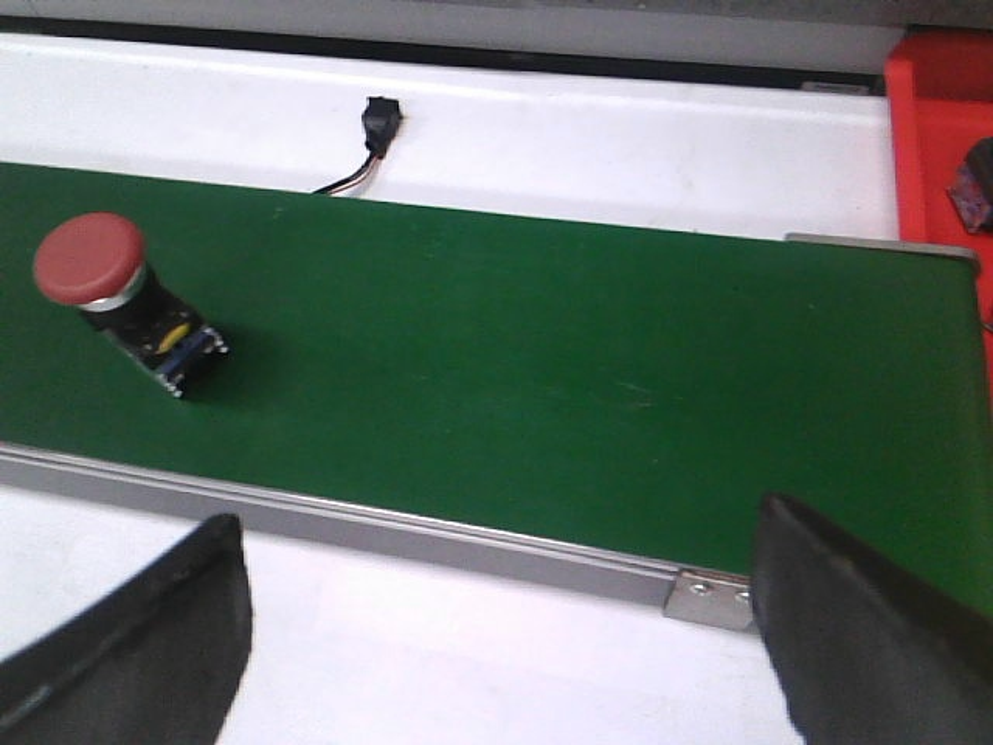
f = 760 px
The distance from the fingertips to the small black connector seen at column 380, row 117 is 0.404m.
Aligning the TCP with the red button requires a shift to the left.
To grasp the red tray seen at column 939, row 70, the jaws have to slide right.
The approach depth from the fingertips to the red button is about 0.148m.
Depth-wise, along the approach, the red tray lies in front of the fingers by 0.368m.
